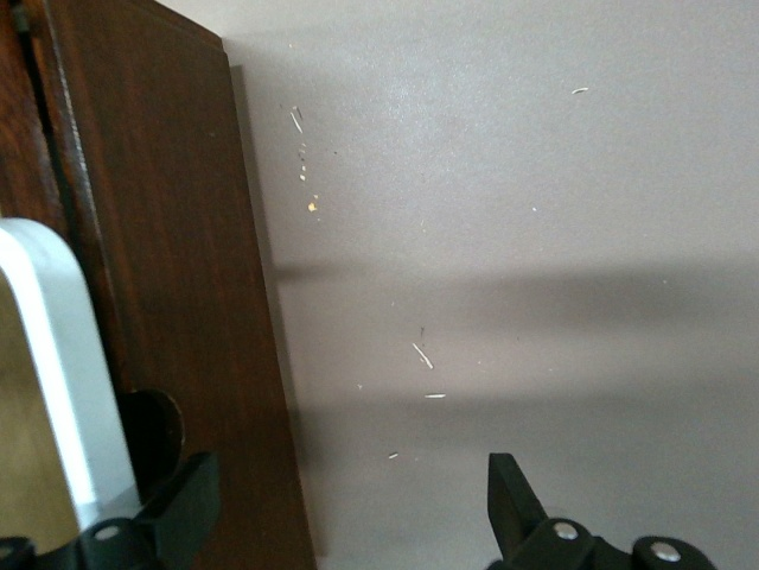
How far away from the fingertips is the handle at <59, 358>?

9.8 cm

